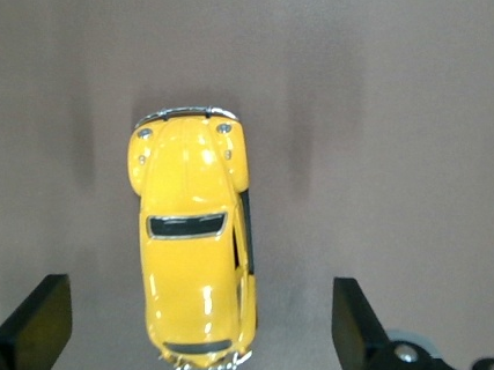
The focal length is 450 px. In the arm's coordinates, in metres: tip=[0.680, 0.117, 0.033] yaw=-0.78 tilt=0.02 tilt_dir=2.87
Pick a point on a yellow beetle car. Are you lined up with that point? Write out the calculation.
Yellow beetle car: at (187, 160)
Where the gripper would land: (206, 287)
Gap right in the picture ≈ -0.006 m
Gap up in the picture ≈ 0.046 m
Picture right, in the arm's axes = (cos(yaw), sin(yaw)) = (cos(-0.78), sin(-0.78)) = (0.711, -0.703)
Picture up, in the arm's axes = (-sin(yaw), cos(yaw)) = (0.703, 0.711)
Move = gap right × picture right + gap up × picture up = -0.006 × (0.711, -0.703) + 0.046 × (0.703, 0.711) = (0.028, 0.037) m
Target = tip + move = (0.680, 0.117) + (0.028, 0.037) = (0.708, 0.154) m
Length of the move = √(0.028² + 0.037²) = 0.046 m
Lined up (within 0.02 m)? 0.046 ≥ 0.02, so no
